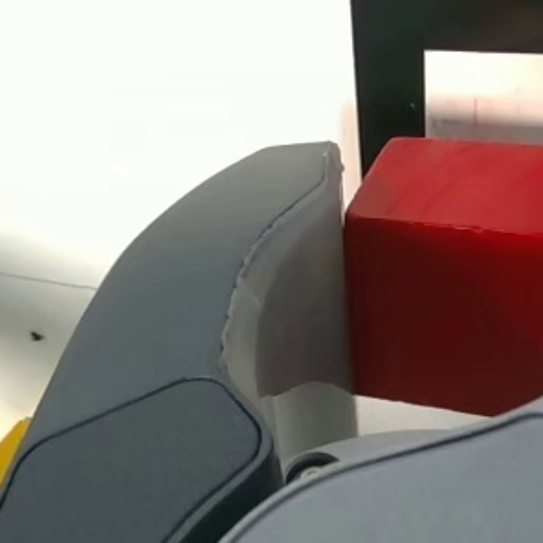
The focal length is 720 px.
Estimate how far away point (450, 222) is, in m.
0.117
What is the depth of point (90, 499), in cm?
6.6
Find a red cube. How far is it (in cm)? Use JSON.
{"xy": [461, 228], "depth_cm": 11.6}
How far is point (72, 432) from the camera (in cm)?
7.2
